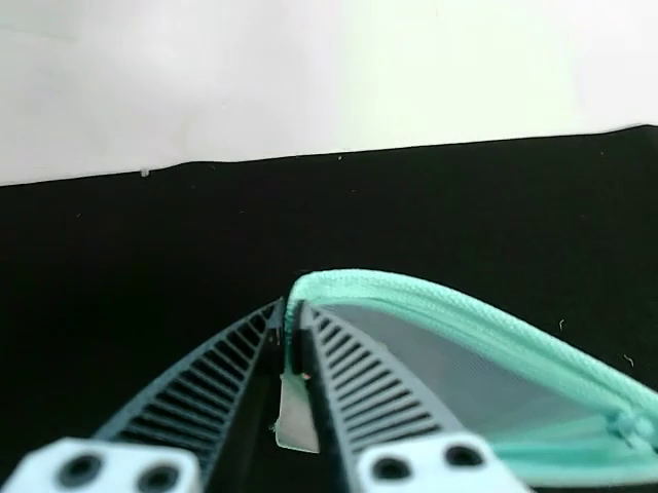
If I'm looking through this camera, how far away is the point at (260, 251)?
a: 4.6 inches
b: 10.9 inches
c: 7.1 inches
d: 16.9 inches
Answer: b
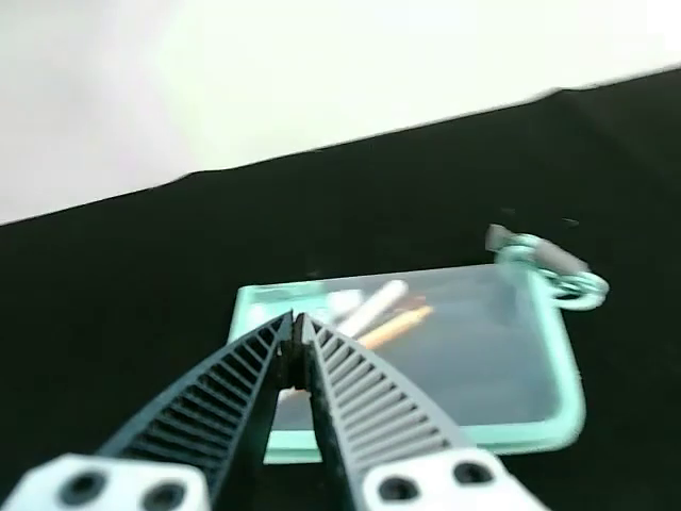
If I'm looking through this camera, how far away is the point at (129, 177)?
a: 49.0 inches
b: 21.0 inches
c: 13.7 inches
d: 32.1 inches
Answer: b
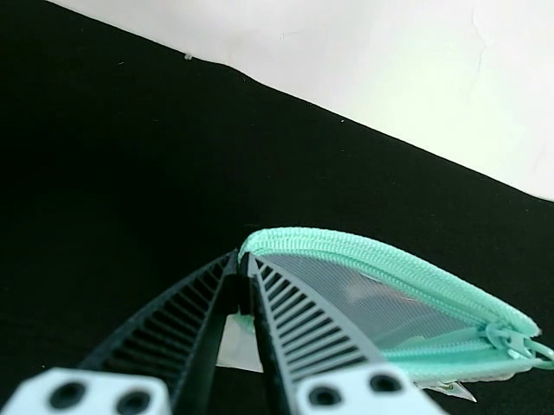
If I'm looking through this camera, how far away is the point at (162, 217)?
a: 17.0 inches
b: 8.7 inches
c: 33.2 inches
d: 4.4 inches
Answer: b
